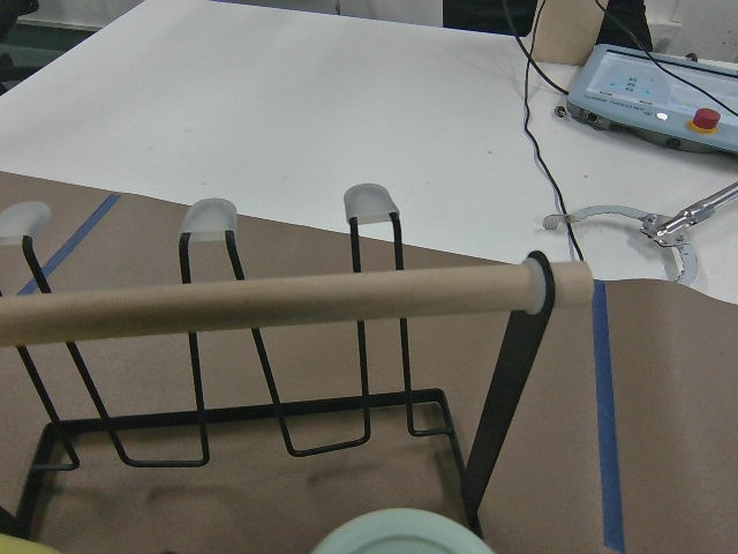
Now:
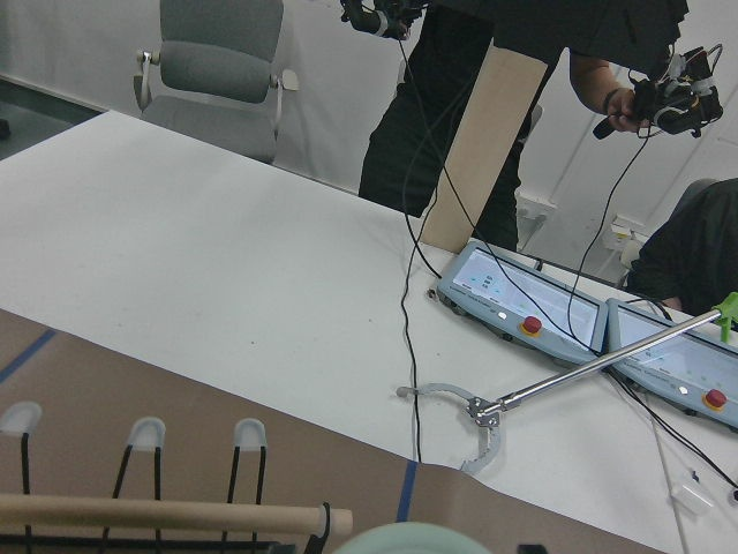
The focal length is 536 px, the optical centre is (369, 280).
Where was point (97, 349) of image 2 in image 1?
[169, 205]
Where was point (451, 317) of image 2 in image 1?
[592, 134]
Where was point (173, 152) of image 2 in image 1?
[227, 24]
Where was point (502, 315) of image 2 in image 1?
[661, 116]
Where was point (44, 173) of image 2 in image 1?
[95, 68]
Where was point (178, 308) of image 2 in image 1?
[262, 174]
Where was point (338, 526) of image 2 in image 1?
[568, 286]
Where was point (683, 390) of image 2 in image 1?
out of view
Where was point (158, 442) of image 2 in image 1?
[229, 226]
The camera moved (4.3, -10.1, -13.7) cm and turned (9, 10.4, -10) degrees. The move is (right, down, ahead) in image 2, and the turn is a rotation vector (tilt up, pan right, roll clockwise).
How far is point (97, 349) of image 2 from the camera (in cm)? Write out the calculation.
In image 1: (169, 205)
Lens distortion: small
Without the rotation = (169, 205) rotated by (-9, -10.4, 10) degrees = (64, 242)
Disparity in y = 242 − 349 = -107 px
Pixels from centre = 242 − 280 = -38 px
Depth = (focal length × move down − pixels from centre × move ahead) / disparity = (536 × (-10.1) − (-38) × (-13.7)) / (-107) = (-5413.6 − 520.6) / (-107) = -5934.2 / (-107) = 55.5 cm
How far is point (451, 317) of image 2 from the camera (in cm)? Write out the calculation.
In image 1: (592, 134)
Lens distortion: small
Without the rotation = (592, 134) rotated by (-9, -10.4, 10) degrees = (494, 256)
Disparity in y = 256 − 317 = -61 px
Pixels from centre = 256 − 280 = -24 px
Depth = (focal length × move down − pixels from centre × move ahead) / disparity = (536 × (-10.1) − (-24) × (-13.7)) / (-61) = (-5413.6 − 328.8) / (-61) = -5742.4 / (-61) = 94.1 cm
